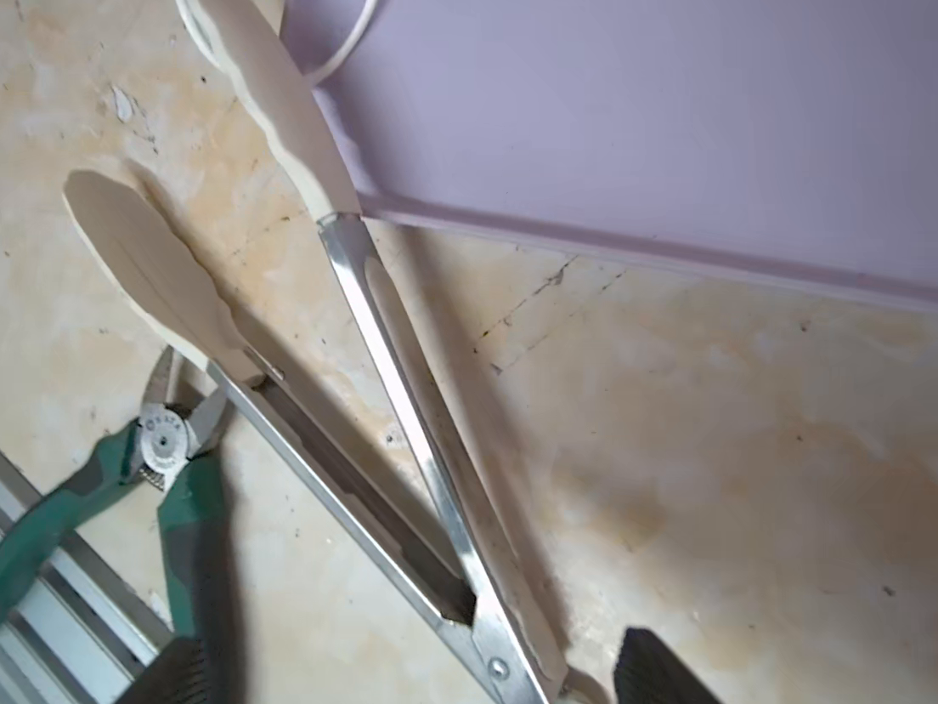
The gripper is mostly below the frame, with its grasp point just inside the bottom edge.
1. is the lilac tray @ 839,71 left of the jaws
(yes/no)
no
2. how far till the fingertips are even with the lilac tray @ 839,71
~3.6 in
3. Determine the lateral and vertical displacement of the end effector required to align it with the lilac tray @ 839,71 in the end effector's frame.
right by 4.3 in; up by 3.2 in
